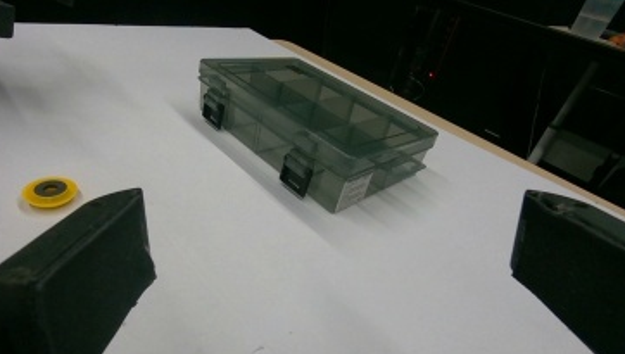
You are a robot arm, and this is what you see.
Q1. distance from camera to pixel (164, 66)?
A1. 17.8 inches.

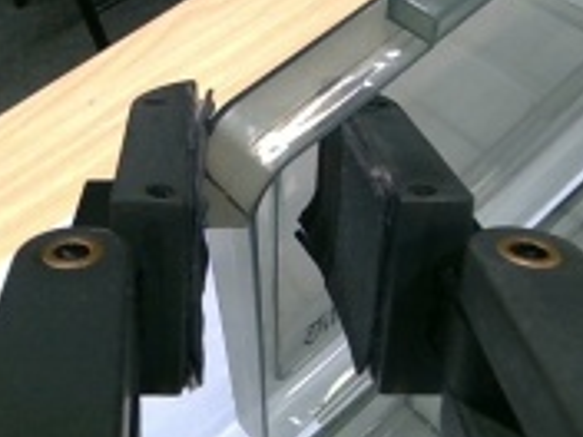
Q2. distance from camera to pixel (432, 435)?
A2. 9.2 inches.

